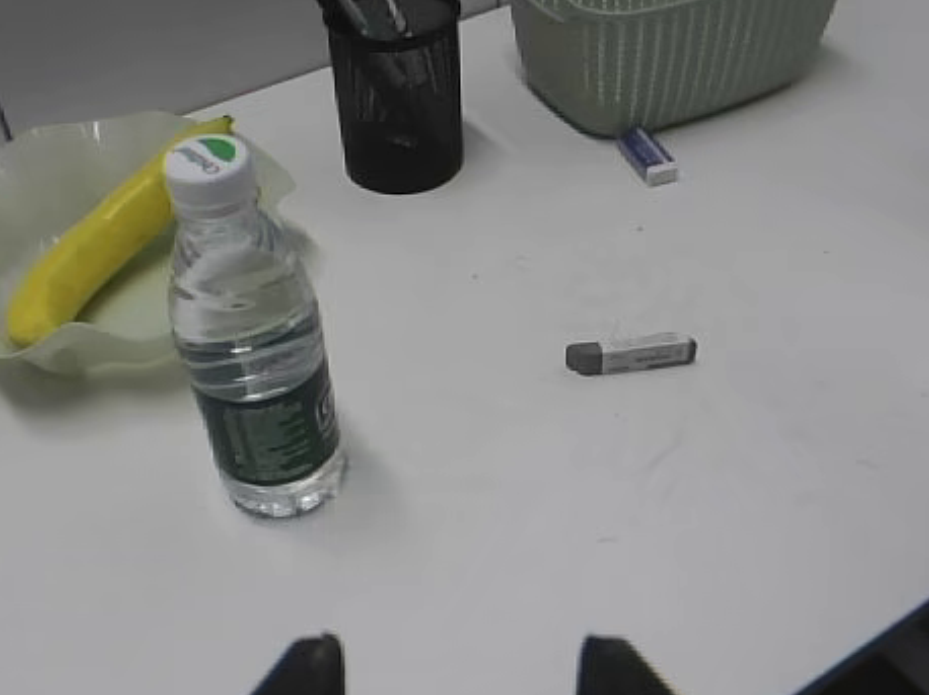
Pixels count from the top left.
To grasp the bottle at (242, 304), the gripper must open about five centimetres.
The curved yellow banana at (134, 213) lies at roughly fifty-five centimetres from the camera.
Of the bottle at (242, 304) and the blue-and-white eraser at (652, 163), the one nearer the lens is the bottle.
